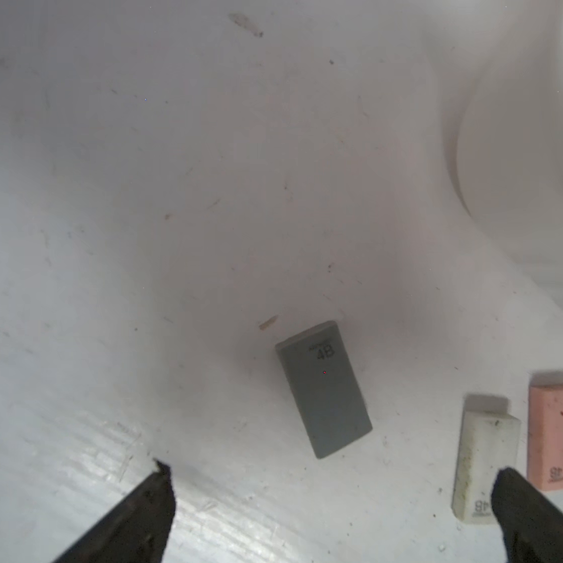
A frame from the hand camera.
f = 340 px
Turning the image 90 degrees counterclockwise, in which half would the pink eraser at (555, 429) land, bottom or top? Format: JSON
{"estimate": "top"}

Would pulling the grey eraser at (324, 388) toward the white eraser at (481, 457) mean dragging it to the right in the image? Format: JSON
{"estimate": "yes"}

For someone facing the lens head-on, which arm, left or right, would have to reach across their body to touch the pink eraser at (555, 429)? Format: JSON
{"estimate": "right"}

